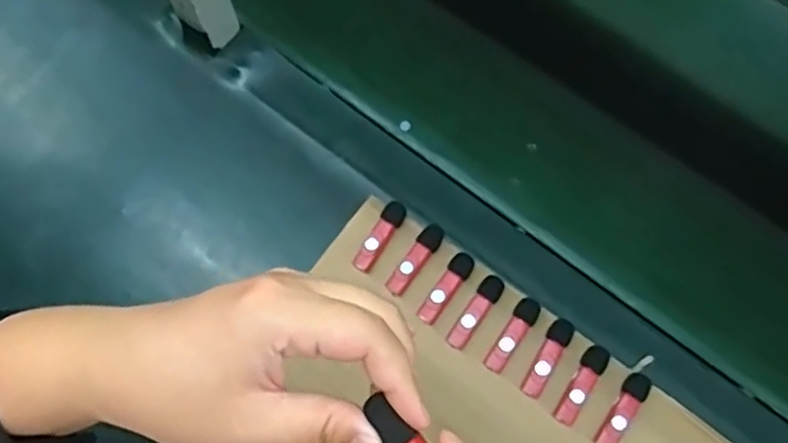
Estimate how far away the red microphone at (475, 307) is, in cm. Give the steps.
Edge pixels: (498, 277), (452, 346)
Actual size across the view ≈ 6.7 cm
Apparent size = sqrt((498 - 452)^2 + (346 - 277)^2) = 83 px
Focal length ≈ 690 px
Depth = focal length * actual size / apparent size = 690 * 6.7 / 83 = 55.7 cm
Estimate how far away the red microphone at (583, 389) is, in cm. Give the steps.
Edge pixels: (601, 346), (563, 423)
Actual size across the view ≈ 6.7 cm
Apparent size = sqrt((601 - 563)^2 + (423 - 346)^2) = 86 px
Depth = focal length * actual size / apparent size = 690 * 6.7 / 86 = 53.8 cm
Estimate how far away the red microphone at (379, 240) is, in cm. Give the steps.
Edge pixels: (401, 203), (358, 270)
Actual size across the view ≈ 6.6 cm
Apparent size = sqrt((401 - 358)^2 + (270 - 203)^2) = 80 px
Depth = focal length * actual size / apparent size = 690 * 6.6 / 80 = 56.9 cm
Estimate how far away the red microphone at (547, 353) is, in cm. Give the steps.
Edge pixels: (566, 320), (528, 396)
Actual size across the view ≈ 6.7 cm
Apparent size = sqrt((566 - 528)^2 + (396 - 320)^2) = 85 px
Depth = focal length * actual size / apparent size = 690 * 6.7 / 85 = 54.4 cm
